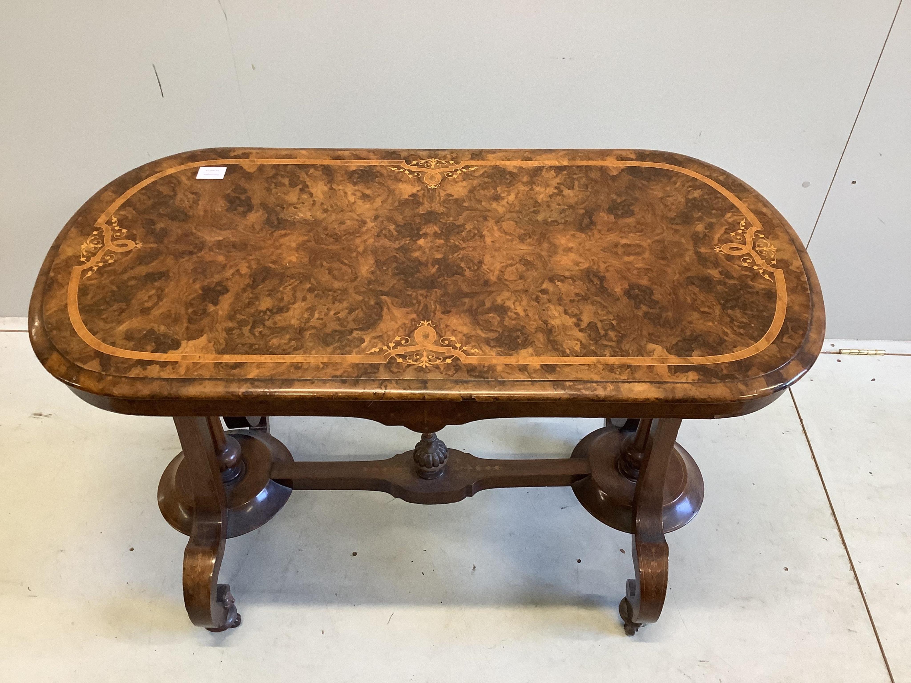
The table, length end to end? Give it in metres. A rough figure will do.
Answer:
about 1.1 m
